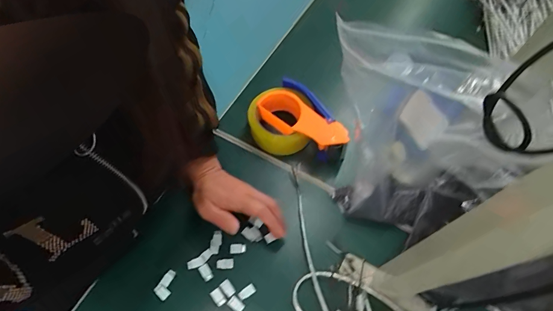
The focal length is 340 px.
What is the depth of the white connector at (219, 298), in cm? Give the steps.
Edge pixels: (213, 290), (223, 304)
True span ≈ 2.3 cm
Span in pixels = sqrt((223 - 213)^2 + (304 - 290)^2) = 17 px
Distance = focal length * true span / span in pixels = 340 * 2.3 / 17 = 46.0 cm
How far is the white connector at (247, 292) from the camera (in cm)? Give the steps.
Edge pixels: (239, 297), (254, 286)
True span ≈ 2.5 cm
Span in pixels = sqrt((254 - 239)^2 + (297 - 286)^2) = 19 px
Distance = focal length * true span / span in pixels = 340 * 2.5 / 19 = 44.7 cm
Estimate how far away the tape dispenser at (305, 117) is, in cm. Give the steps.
Edge pixels: (250, 130), (348, 130)
True span ≈ 15.4 cm
Span in pixels = 348 - 250 = 98 px
Distance = focal length * true span / span in pixels = 340 * 15.4 / 98 = 53.4 cm
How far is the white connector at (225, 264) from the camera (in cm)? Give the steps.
Edge pixels: (216, 264), (234, 263)
True span ≈ 2.4 cm
Span in pixels = sqrt((234 - 216)^2 + (264 - 263)^2) = 18 px
Distance = focal length * true span / span in pixels = 340 * 2.4 / 18 = 45.3 cm
